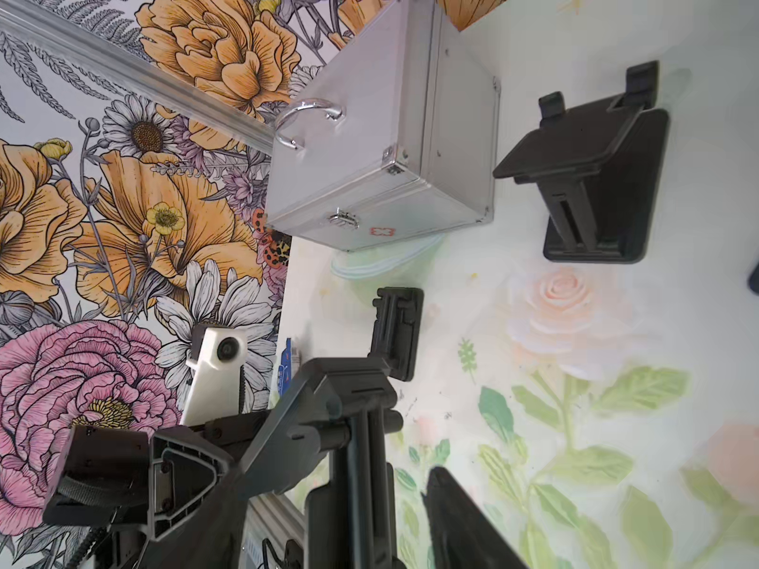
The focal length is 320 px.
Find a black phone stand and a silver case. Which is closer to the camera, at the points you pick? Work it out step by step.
Black phone stand: pixel (592, 155), depth ≈ 18.9 cm
Silver case: pixel (389, 170), depth ≈ 27.1 cm
Compare the depths: 18.9 < 27.1
Closer: black phone stand
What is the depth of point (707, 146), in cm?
23.2
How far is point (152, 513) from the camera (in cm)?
20.6
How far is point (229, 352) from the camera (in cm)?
27.6
